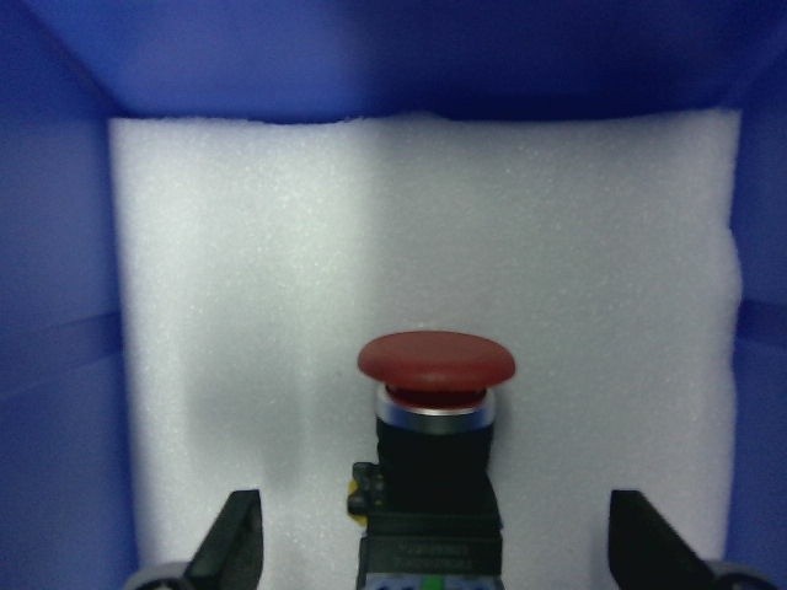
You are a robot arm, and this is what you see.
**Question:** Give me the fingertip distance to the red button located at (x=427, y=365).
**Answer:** 51 millimetres

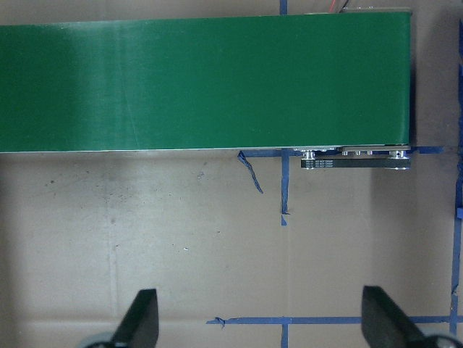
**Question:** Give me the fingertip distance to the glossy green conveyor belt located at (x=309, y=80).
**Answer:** 292 millimetres

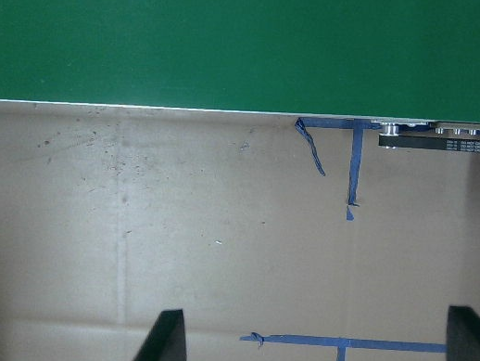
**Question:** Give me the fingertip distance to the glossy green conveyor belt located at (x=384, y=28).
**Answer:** 280 millimetres

